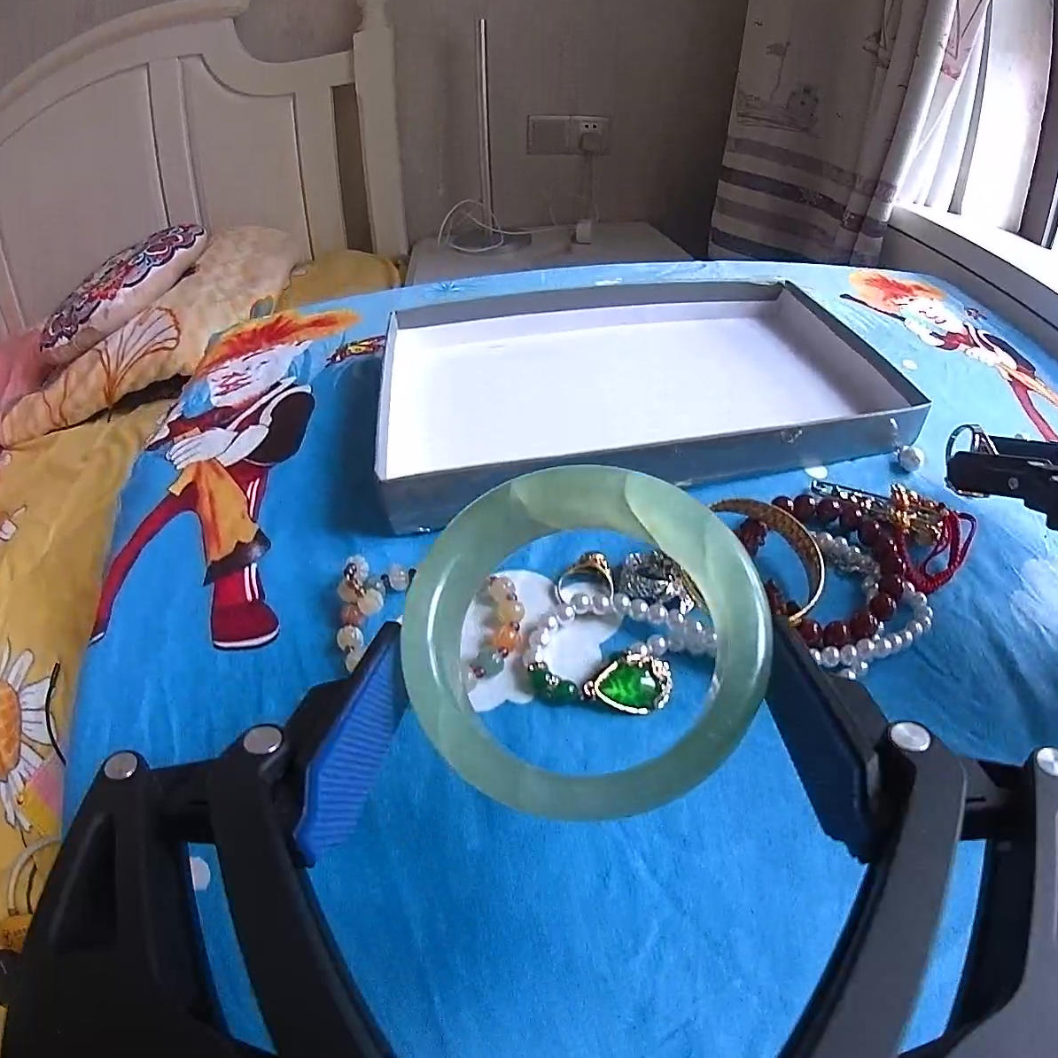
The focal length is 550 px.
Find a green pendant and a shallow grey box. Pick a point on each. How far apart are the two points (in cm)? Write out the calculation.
Green pendant: at (635, 683), depth ≈ 17.3 cm
Shallow grey box: at (689, 384), depth ≈ 31.7 cm
Offset across the image ≈ 13.5 cm
Depth offset = 31.7 − 17.3 = 14.4 cm
Distance = √(offset across the image² + depth offset²) = √(13.5² + 14.4²) = 19.7 cm
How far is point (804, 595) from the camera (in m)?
0.209
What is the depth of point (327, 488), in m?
0.247
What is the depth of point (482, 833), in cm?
14.1
